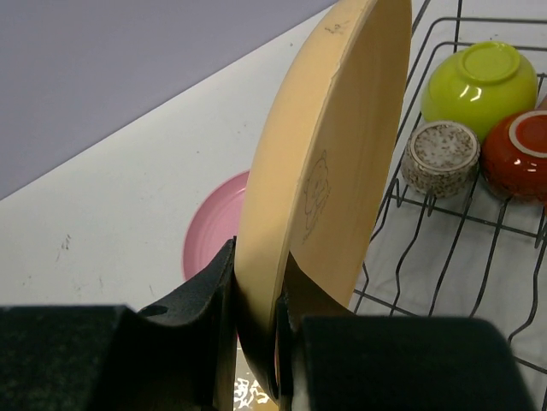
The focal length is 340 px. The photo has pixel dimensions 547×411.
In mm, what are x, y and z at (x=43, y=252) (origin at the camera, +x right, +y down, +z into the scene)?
(-359, 69, 519)

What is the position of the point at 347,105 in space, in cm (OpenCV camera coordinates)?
(3.9, -5.3, 17.3)

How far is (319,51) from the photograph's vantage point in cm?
9.1

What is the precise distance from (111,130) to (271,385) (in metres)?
0.60

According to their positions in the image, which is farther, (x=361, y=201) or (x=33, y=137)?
(x=33, y=137)

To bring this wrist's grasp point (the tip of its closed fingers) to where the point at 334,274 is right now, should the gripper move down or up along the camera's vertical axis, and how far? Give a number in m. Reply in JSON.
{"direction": "down", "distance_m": 0.027}

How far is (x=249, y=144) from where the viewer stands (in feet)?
1.58

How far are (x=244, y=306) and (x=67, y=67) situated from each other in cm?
54.3

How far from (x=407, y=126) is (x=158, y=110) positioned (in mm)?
410

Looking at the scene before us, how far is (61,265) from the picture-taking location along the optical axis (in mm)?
495

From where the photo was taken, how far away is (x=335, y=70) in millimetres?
84

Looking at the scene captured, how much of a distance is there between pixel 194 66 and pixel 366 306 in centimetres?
46.5

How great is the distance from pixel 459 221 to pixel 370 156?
18.1 centimetres

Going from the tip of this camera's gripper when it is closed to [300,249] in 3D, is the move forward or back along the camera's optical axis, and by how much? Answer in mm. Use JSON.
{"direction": "forward", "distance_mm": 32}

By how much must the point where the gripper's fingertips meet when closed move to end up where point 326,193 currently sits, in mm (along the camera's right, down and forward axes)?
(37, -26, 45)

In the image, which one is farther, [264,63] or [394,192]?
[264,63]

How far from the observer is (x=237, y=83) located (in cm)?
54.8

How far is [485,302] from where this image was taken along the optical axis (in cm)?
30.2

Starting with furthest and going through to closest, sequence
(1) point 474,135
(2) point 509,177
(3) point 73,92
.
(3) point 73,92, (1) point 474,135, (2) point 509,177

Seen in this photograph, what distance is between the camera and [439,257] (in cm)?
33.1

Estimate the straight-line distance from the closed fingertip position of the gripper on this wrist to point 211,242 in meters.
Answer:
0.28

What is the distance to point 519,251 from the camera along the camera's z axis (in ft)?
1.02

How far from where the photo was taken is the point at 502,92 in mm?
310

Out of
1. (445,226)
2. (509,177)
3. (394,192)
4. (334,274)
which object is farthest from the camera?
(394,192)

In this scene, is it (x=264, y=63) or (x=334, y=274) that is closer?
(x=334, y=274)

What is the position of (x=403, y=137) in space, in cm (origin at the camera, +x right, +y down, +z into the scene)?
(16.0, -8.5, 40.4)
